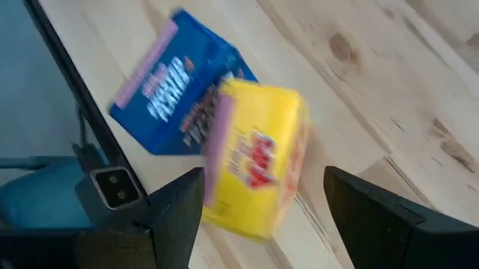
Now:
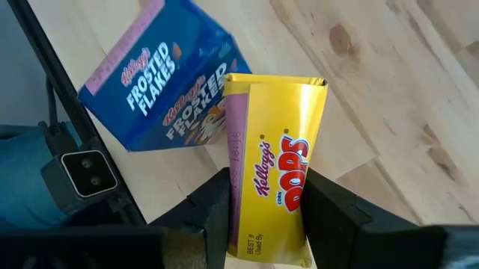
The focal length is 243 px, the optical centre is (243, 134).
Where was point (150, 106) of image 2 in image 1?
[170, 114]
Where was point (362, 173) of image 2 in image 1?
[376, 172]
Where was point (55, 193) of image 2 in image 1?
[86, 207]
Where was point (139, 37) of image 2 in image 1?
[157, 55]
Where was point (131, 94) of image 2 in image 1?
[153, 105]
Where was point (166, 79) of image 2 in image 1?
[182, 89]
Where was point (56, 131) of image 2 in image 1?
[86, 152]
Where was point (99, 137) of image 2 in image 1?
[124, 155]
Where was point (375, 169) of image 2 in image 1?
[388, 167]
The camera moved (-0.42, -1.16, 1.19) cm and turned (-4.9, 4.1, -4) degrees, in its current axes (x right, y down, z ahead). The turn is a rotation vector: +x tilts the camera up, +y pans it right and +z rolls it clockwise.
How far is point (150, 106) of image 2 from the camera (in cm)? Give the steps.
In image 1: (170, 114)
Lens distortion: small
With the camera's turn undone = (170, 114) rotated by (4.9, -4.1, 4) degrees = (152, 86)
Parallax in y = 86 - 106 = -20 px
Pixels from centre = 86 - 134 = -48 px
Depth = (focal length · move down - pixels from centre · move ahead) / parallax = (243 · (-1.16) - (-48) · 1.19) / (-20) = (-281.88 - (-57.12)) / (-20) = -224.76 / (-20) = 11.2 cm
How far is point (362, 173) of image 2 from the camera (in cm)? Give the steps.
In image 1: (376, 172)
Lens distortion: small
With the camera's turn undone = (376, 172) rotated by (4.9, -4.1, 4) degrees = (351, 158)
Parallax in y = 158 - 173 = -15 px
Pixels from centre = 158 - 134 = 24 px
Depth = (focal length · move down - pixels from centre · move ahead) / parallax = (243 · (-1.16) - 24 · 1.19) / (-15) = (-281.88 - 28.56) / (-15) = -310.44 / (-15) = 20.7 cm
